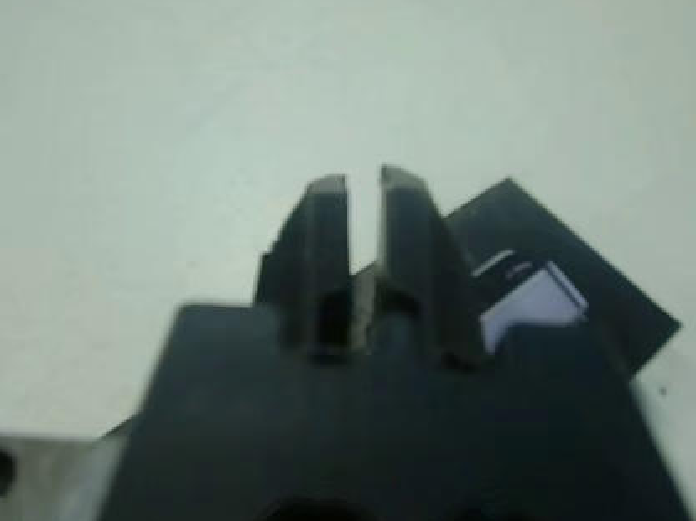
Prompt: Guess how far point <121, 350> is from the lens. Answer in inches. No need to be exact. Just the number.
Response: 5

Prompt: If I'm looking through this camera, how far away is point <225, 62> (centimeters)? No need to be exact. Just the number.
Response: 17

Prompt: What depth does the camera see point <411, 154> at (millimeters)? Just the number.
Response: 153

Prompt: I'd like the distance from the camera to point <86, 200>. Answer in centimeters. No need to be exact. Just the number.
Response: 14

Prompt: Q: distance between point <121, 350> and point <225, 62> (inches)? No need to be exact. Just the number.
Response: 4

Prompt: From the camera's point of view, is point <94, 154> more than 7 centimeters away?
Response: Yes.

